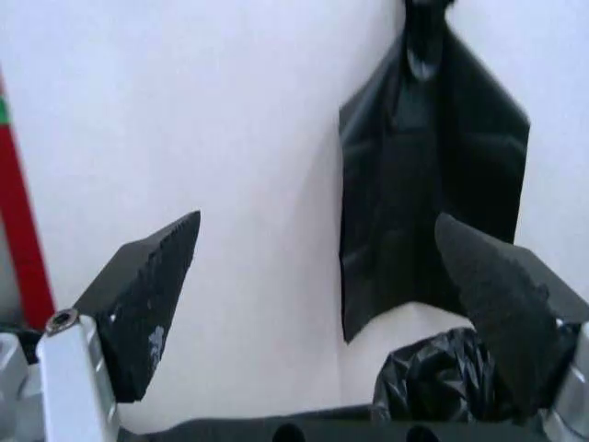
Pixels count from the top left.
(1) What's the camera's distance to the point at [261, 159]?
Solution: 451 mm
(2) What's the distance from my viewpoint to the bag located at [441, 377]?
Solution: 353 mm
(3) Is the point at [301, 407] less than 900 mm away from where the picture was taken? (Y/N)
Solution: Y
